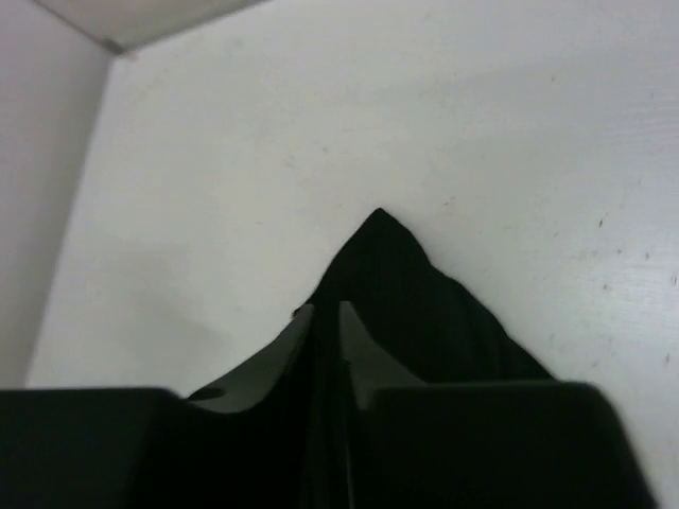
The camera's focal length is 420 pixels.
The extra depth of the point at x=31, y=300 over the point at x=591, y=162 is 38.8 cm.
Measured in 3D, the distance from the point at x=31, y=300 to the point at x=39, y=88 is 33.4 cm.
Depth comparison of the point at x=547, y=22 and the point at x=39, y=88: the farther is the point at x=39, y=88.
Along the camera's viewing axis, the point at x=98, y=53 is 71.5 cm out.
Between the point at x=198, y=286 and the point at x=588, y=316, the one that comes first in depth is the point at x=588, y=316.
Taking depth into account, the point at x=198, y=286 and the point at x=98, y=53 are 54.6 cm apart.
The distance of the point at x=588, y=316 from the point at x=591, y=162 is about 9.9 cm.
